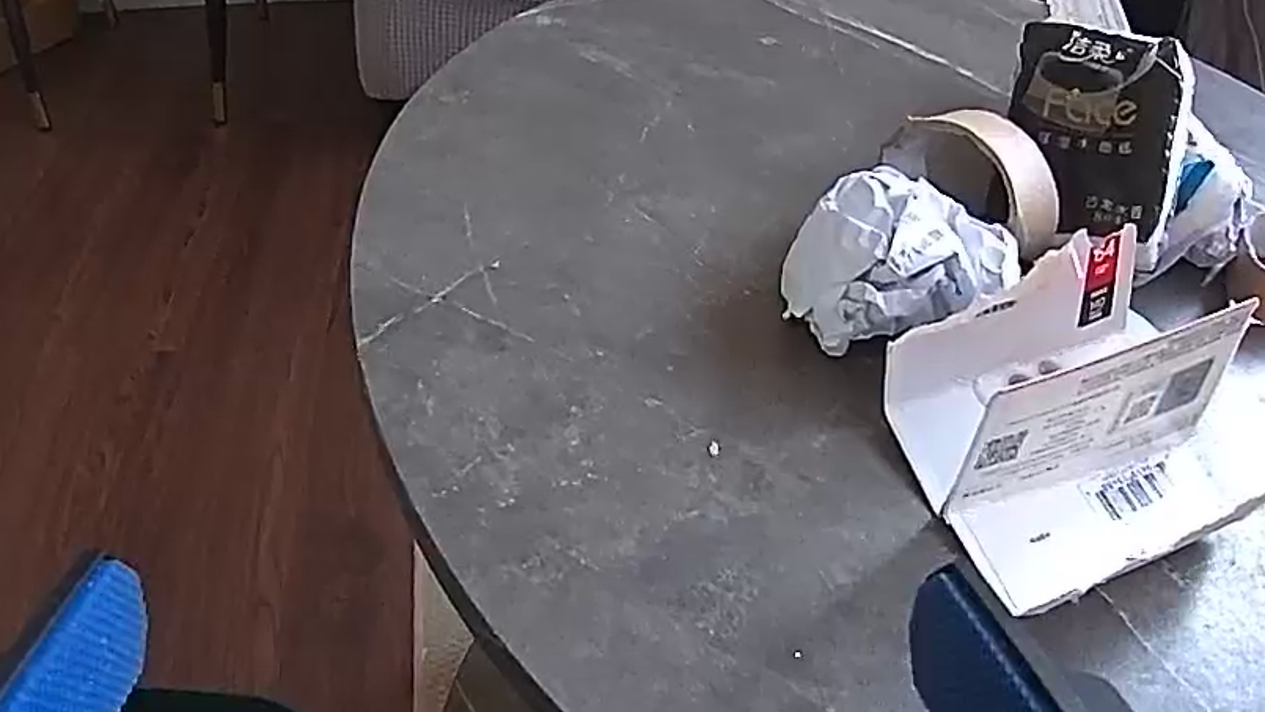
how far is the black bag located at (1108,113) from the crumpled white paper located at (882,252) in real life ~10.3 centimetres
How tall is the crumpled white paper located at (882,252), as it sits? ~3.5 centimetres
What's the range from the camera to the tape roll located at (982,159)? ~25.1 centimetres
